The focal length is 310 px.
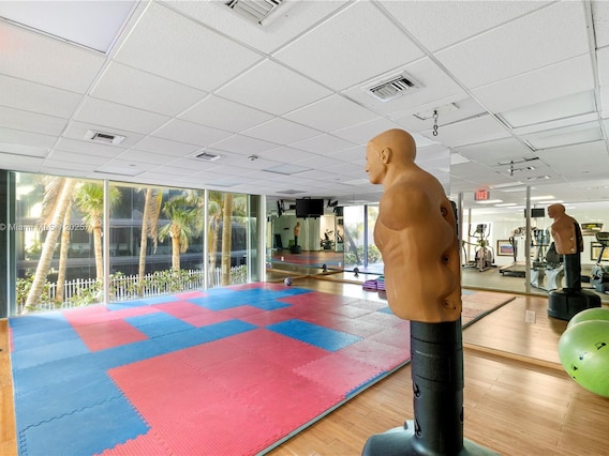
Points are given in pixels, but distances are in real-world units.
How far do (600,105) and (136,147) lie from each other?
5008 mm

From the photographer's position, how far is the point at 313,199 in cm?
1050

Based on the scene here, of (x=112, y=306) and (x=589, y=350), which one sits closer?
(x=589, y=350)

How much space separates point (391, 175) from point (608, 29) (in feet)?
4.66

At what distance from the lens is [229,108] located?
9.31 feet

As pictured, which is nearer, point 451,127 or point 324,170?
point 451,127

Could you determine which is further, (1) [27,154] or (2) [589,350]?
(1) [27,154]

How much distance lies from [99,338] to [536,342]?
6140mm

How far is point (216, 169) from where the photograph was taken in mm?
5556

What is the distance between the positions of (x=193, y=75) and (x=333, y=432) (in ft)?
9.51

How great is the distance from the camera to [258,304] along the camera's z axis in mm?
6618

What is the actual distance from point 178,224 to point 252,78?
7031 millimetres

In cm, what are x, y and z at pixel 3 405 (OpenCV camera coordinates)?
(-276, 162, 273)

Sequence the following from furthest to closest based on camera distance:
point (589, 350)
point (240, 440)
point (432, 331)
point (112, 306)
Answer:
point (112, 306) → point (589, 350) → point (240, 440) → point (432, 331)

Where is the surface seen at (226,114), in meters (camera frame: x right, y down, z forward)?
(-0.75, -1.09, 2.96)

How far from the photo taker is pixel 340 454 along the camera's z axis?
2194 millimetres

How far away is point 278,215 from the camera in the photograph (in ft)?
40.7

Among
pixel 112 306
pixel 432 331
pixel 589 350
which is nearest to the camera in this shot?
pixel 432 331

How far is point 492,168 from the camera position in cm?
560

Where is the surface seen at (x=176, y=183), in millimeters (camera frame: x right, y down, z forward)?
(-3040, -1054, 7253)

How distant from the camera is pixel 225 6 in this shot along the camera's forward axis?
156 centimetres

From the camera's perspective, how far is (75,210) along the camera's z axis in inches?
254

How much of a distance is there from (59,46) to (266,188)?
257 inches
